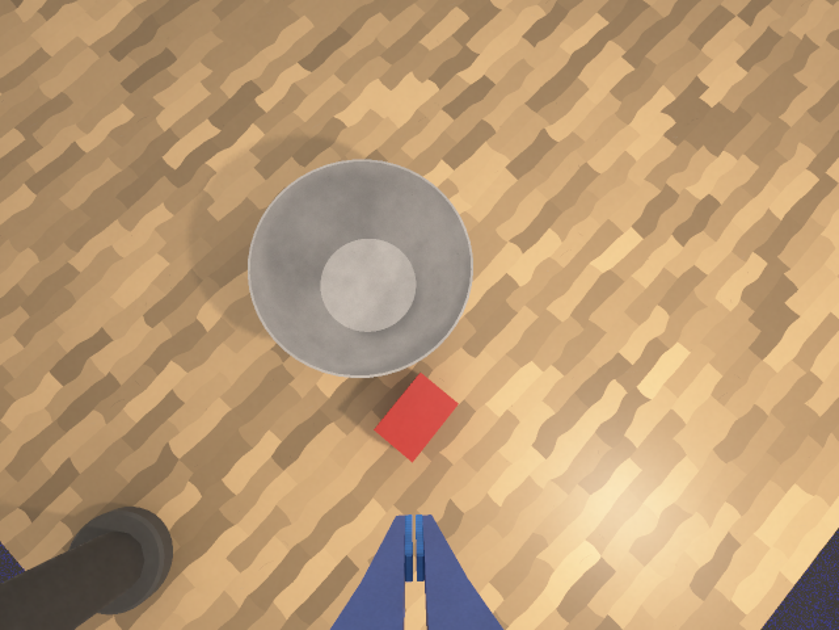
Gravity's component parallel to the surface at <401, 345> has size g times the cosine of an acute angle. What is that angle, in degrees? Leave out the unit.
34

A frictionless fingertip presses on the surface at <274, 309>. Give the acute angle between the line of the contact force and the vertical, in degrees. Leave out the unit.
63

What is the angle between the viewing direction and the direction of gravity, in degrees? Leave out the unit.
9

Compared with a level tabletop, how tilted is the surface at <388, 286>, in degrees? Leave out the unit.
0

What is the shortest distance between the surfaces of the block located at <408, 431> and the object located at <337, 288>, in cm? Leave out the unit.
2.0

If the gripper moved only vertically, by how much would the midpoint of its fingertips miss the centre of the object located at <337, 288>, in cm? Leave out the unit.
16.3

